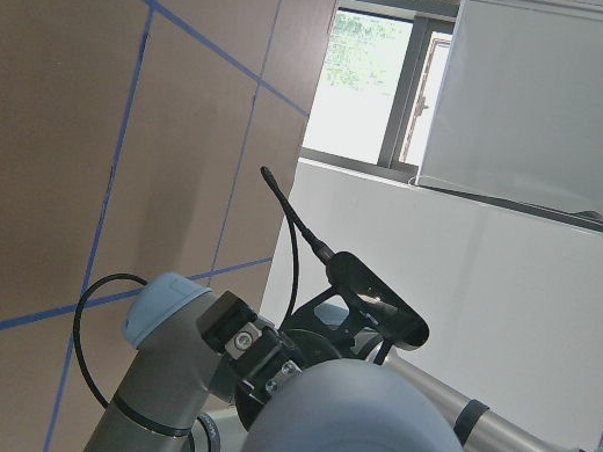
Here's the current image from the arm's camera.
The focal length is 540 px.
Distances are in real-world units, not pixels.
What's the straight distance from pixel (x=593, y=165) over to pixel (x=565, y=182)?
14.4 cm

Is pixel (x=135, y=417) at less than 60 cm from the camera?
Yes

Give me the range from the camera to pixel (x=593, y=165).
247.5 cm

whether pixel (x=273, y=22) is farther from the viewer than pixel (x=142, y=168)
Yes

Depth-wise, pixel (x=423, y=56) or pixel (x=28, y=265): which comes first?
Pixel (x=28, y=265)

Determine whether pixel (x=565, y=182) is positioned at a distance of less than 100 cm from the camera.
No

